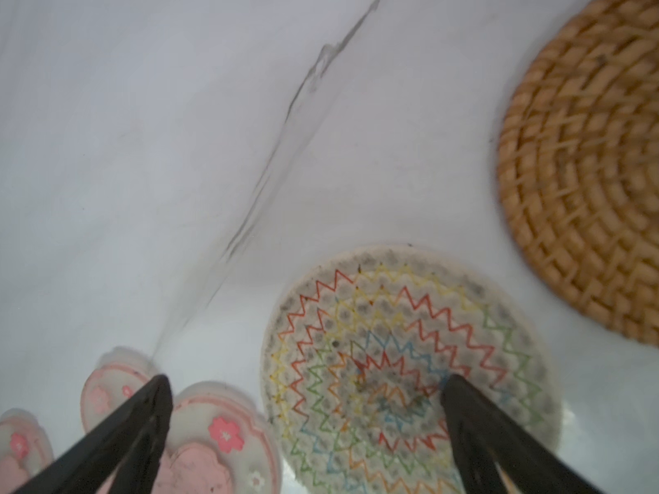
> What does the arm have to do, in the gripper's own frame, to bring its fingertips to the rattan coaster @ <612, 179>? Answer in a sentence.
Measured from the fingertips in the end effector's frame, the rattan coaster @ <612, 179> lies 9.2 cm right, 6.4 cm up and 1.7 cm forward.
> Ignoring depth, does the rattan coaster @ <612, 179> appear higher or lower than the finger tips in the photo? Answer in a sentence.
The rattan coaster @ <612, 179> is higher in the photo.
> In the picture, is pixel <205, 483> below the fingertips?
Yes.
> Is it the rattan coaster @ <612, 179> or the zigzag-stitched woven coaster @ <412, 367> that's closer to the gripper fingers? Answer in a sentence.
Given the rattan coaster @ <612, 179> and the zigzag-stitched woven coaster @ <412, 367>, the closer one to the gripper is the zigzag-stitched woven coaster.
